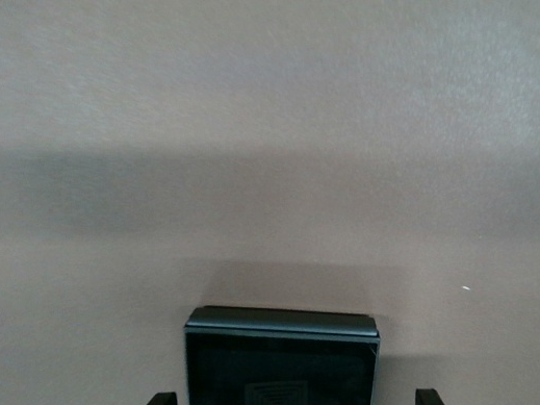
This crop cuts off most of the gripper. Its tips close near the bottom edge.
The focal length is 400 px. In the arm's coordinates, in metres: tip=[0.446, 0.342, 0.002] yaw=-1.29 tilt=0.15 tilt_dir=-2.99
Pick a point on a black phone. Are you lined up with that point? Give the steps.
Black phone: pixel (281, 400)
Going straight down, the gripper lands at: (297, 398)
Gap right in the image ≈ -0.004 m
Gap up in the image ≈ 0.007 m
Image right, in the arm's axes = (cos(yaw), sin(yaw)) = (cos(-1.29), sin(-1.29)) = (0.277, -0.961)
Image up, in the arm's axes = (-sin(yaw), cos(yaw)) = (0.961, 0.277)
Move = gap right × image right + gap up × image up = -0.004 × (0.277, -0.961) + 0.007 × (0.961, 0.277) = (0.006, 0.006) m
Target = tip + move = (0.446, 0.342) + (0.006, 0.006) = (0.452, 0.348) m
Length of the move = √(0.006² + 0.006²) = 0.008 m
Lined up (within 0.02 m)? 0.008 < 0.02, so yes
